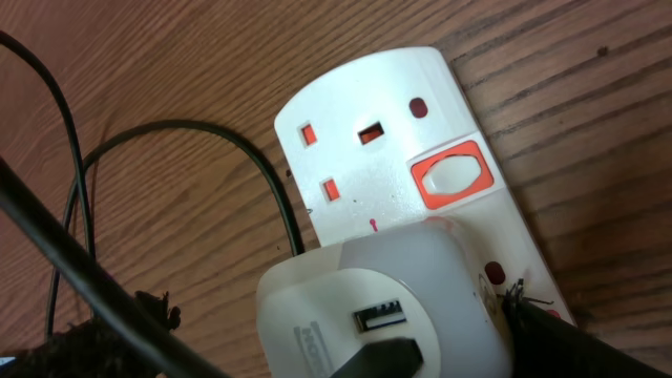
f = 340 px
Operator: Before grasping the white adapter seen at x=395, y=284, what lateral and vertical alignment move is needed? A rough figure will do. Reply in plain English.
Robot: In the plane perpendicular to the gripper's axis, the tool must move to align with the white adapter seen at x=395, y=284 by 1 centimetre to the right and 2 centimetres up.
